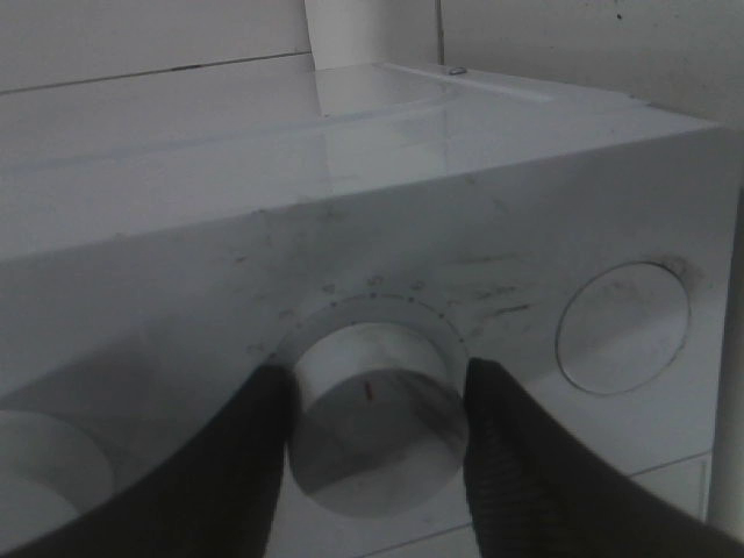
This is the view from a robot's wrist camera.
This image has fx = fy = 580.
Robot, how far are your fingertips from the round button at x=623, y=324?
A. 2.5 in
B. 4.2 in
A
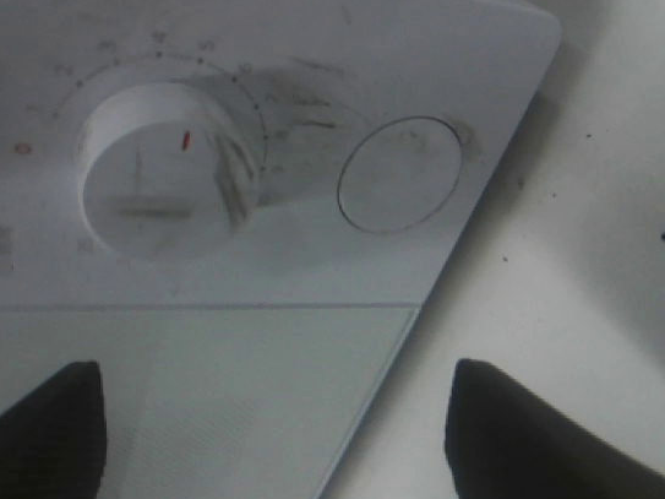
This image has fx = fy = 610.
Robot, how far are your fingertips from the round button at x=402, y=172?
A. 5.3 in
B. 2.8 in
B
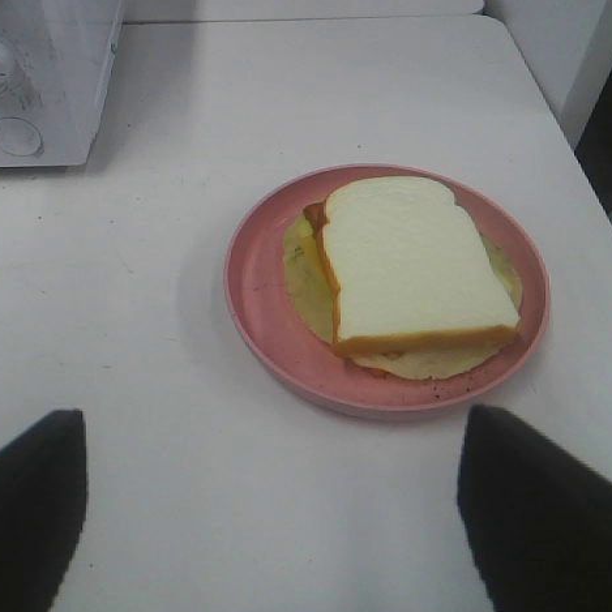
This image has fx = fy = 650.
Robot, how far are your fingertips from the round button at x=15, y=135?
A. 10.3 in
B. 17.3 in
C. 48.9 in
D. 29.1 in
B
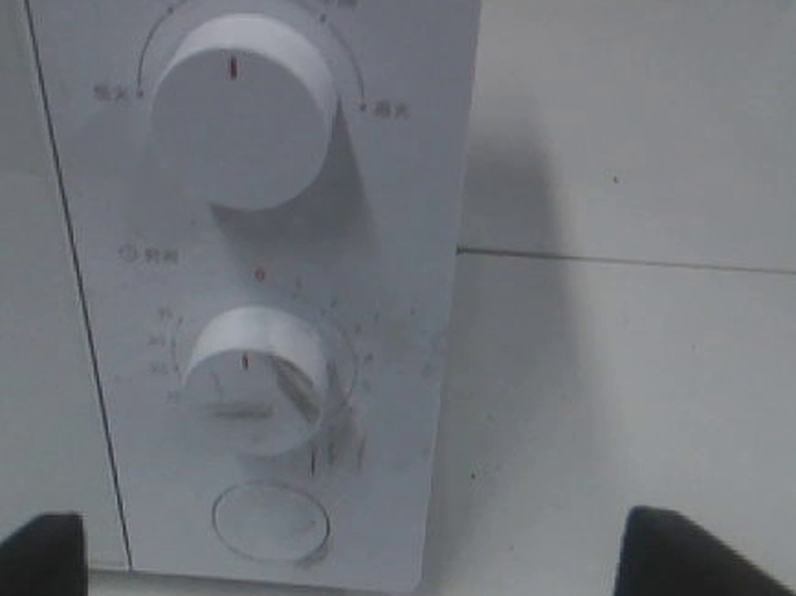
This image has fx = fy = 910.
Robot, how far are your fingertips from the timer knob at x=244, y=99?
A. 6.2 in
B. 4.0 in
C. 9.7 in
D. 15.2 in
B
